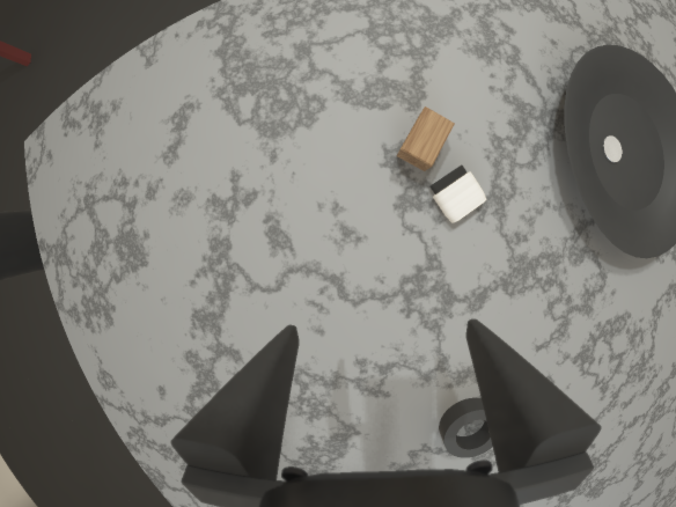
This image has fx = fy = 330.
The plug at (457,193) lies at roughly 20.3 centimetres from the camera.
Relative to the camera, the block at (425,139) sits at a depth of 18.7 centimetres.
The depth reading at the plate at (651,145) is 19.0 centimetres.
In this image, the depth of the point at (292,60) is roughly 21.0 centimetres.
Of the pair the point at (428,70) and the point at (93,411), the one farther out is the point at (93,411).
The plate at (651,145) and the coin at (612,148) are 6.2 centimetres apart.
